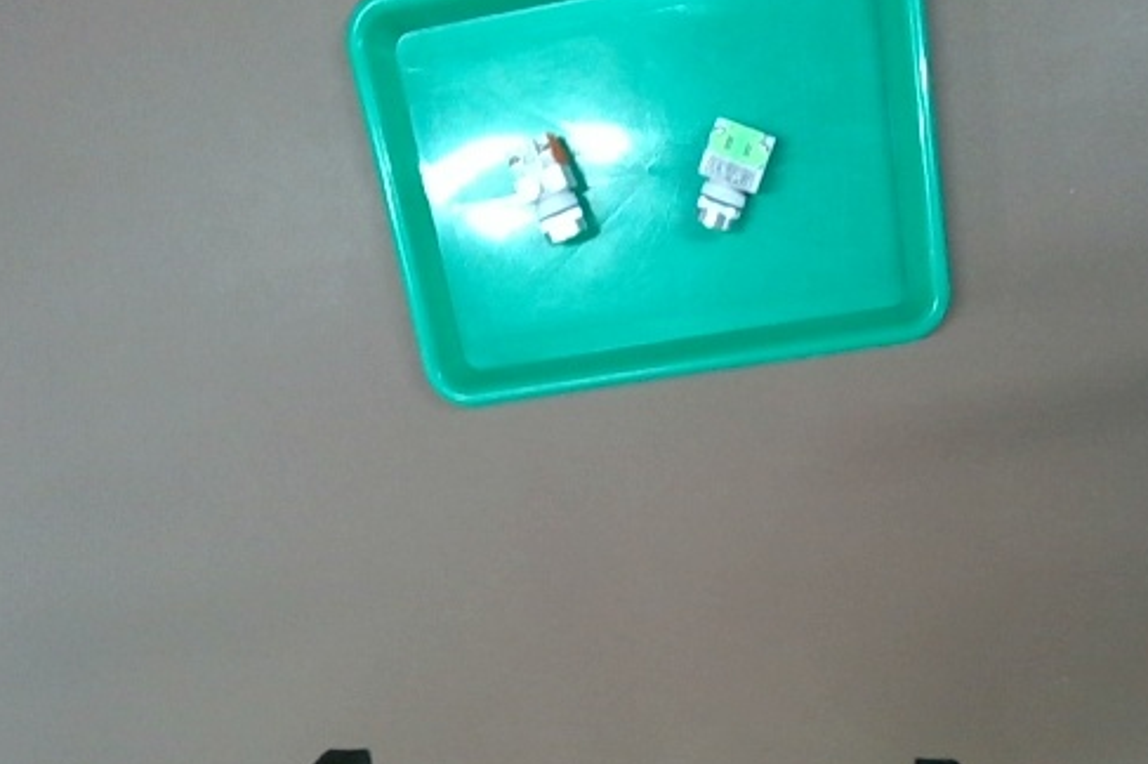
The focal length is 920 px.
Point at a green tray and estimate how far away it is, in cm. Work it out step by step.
Pixel: (779, 20)
Edge pixels: (390, 216), (930, 107)
Size in pixels = √((930 - 390)² + (216 - 107)²) = 551 px
True size ≈ 33.6 cm
Distance from the camera = focal length · true size / size in pixels = 920 · 33.6 / 551 = 56.1 cm
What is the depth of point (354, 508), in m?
0.649
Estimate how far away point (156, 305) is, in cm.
61.7
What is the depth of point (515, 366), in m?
0.612
